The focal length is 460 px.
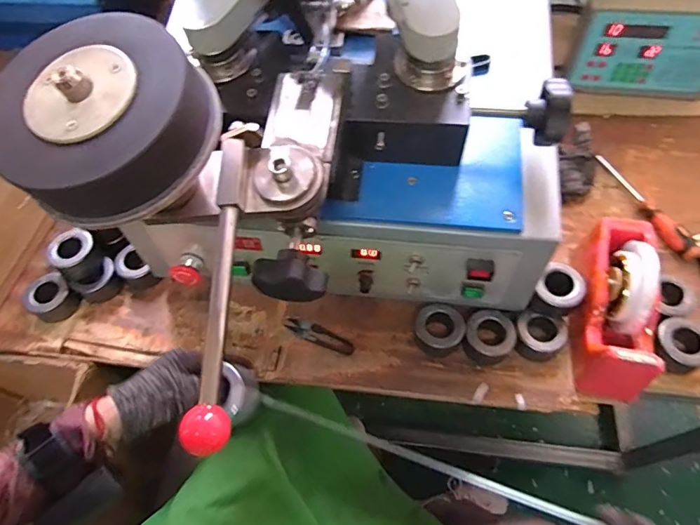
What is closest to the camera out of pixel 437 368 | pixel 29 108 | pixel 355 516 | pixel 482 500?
pixel 29 108

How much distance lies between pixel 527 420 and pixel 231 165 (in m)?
1.06

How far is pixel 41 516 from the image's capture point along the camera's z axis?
15.62 inches

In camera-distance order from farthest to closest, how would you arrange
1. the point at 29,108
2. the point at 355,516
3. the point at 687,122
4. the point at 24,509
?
the point at 687,122 → the point at 355,516 → the point at 24,509 → the point at 29,108

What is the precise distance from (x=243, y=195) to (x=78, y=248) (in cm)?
39.1

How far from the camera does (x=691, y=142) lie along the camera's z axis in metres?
0.74

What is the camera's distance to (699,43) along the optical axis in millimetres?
705

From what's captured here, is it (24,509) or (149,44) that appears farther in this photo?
(24,509)

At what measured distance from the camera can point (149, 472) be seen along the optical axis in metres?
0.79

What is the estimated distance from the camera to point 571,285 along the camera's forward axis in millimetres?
560

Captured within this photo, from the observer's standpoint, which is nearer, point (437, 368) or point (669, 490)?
point (437, 368)

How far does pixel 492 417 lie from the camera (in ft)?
3.79

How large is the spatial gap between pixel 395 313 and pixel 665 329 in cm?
32.6

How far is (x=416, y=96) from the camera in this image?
0.46 meters

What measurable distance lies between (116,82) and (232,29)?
0.690 feet

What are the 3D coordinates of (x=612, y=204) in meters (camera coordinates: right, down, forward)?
(0.396, -0.087, 0.694)

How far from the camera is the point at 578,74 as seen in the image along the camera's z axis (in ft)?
2.58

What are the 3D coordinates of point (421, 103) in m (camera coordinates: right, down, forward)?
(0.071, -0.156, 0.452)

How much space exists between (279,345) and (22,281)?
0.40 metres

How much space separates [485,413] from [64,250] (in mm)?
982

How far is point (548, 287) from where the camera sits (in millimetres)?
563

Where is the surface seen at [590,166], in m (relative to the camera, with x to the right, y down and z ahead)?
(0.364, -0.145, 0.698)
